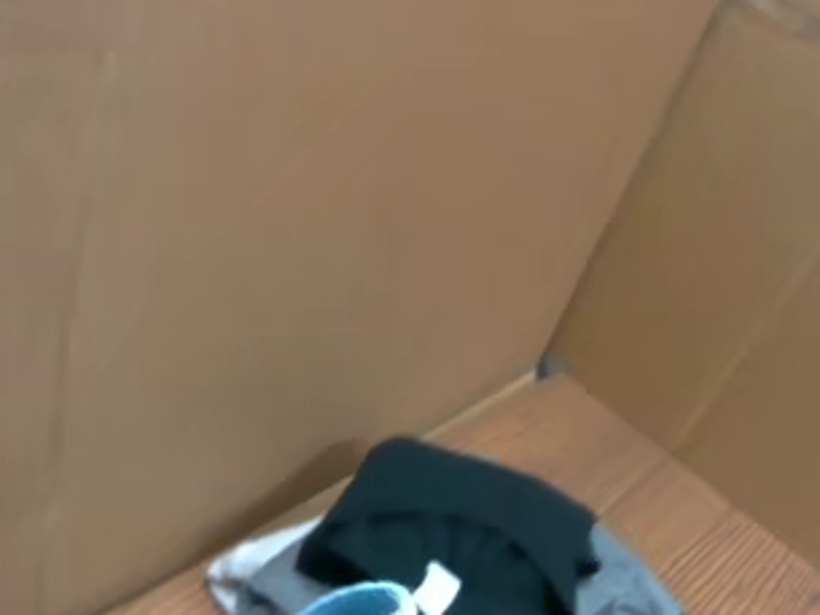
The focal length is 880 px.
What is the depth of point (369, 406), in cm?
78.7
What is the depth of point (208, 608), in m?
0.679
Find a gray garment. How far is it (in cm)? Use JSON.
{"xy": [625, 605], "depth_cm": 68.9}
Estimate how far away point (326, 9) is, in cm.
42.7
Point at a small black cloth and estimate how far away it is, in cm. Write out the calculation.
Position in the image: (434, 506)
Opposite edges: (344, 489), (574, 600)
Size in pixels = √((574 - 344)² + (600 - 489)²) = 255 px
Actual size ≈ 18.8 cm
Distance from the camera = focal length × actual size / size in pixels = 880 × 18.8 / 255 = 64.9 cm
